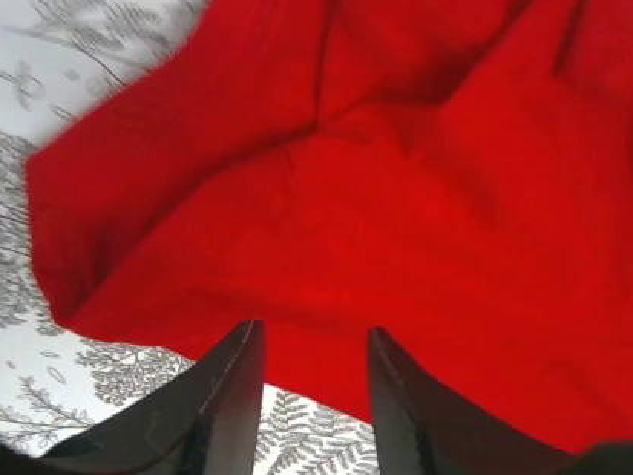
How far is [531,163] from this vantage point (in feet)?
0.69

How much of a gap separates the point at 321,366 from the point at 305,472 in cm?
6.6

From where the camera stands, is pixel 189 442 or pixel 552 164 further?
pixel 552 164

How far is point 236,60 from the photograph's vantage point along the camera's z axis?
18.0 cm

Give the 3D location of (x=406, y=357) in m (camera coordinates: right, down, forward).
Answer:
(0.017, 0.023, 0.115)

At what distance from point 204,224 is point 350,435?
12.8cm

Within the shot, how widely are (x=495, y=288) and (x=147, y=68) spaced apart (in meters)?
0.14

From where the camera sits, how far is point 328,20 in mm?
181

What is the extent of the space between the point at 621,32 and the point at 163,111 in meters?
0.15

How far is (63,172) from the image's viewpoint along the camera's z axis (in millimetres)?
185

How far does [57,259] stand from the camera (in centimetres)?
19.5

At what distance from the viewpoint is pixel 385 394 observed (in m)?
0.10

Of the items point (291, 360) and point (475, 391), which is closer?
point (291, 360)

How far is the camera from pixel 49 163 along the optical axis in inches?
7.21

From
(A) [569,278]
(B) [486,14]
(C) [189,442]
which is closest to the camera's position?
(C) [189,442]

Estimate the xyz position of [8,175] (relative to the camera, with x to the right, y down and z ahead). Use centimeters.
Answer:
(-9.6, -1.9, 18.7)

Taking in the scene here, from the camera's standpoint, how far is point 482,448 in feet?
0.24

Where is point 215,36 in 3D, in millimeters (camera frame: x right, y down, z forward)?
(-29, -58, 176)

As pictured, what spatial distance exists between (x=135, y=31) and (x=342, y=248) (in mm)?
96

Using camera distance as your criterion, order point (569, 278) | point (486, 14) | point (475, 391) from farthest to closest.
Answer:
1. point (475, 391)
2. point (569, 278)
3. point (486, 14)

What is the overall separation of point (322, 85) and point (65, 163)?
0.08 m

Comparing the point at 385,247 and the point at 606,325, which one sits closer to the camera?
the point at 385,247

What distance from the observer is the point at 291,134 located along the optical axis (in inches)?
7.57
